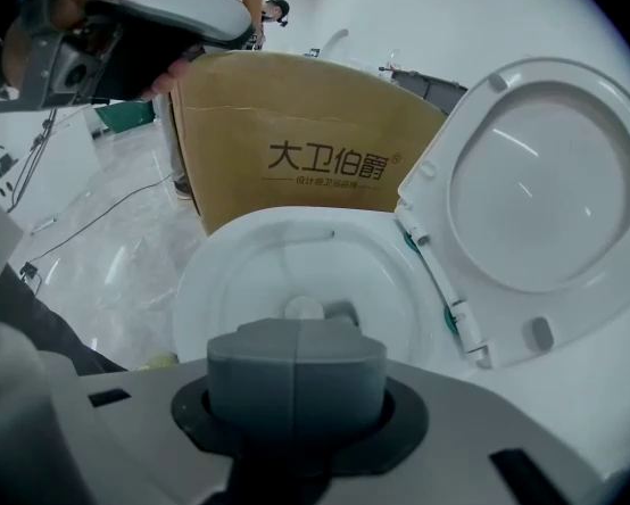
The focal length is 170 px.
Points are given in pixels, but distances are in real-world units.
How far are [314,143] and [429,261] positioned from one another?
1.211 feet

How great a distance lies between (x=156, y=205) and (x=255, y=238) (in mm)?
1026

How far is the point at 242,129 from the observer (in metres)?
0.328

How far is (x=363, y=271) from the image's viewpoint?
0.375m

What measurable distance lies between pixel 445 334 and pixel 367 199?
0.467 meters

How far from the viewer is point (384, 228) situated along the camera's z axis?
1.124 feet

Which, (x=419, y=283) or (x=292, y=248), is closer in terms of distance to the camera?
(x=419, y=283)

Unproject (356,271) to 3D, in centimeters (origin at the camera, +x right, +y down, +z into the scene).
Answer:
(9.4, 4.2, 38.0)

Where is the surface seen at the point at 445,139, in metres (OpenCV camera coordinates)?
(0.222, -0.195, 0.229)

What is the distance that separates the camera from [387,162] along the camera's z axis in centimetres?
46.7

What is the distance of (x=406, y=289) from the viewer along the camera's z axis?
302 millimetres

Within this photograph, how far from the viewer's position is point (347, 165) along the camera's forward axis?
45.8cm

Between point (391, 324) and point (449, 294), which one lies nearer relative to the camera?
point (449, 294)

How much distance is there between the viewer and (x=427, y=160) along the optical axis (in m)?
0.267

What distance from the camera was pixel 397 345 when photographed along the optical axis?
267 mm

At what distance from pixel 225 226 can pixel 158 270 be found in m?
0.679

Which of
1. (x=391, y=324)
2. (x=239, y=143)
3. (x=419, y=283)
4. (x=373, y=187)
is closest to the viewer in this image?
(x=419, y=283)

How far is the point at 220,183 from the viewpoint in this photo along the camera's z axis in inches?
16.17

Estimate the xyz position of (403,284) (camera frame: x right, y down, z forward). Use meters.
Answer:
(0.171, 0.061, 0.311)

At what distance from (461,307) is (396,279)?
13.6 centimetres

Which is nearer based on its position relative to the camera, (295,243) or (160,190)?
(295,243)

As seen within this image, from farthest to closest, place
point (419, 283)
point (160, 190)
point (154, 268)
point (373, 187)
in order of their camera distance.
point (160, 190), point (154, 268), point (373, 187), point (419, 283)

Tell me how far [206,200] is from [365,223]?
0.433m
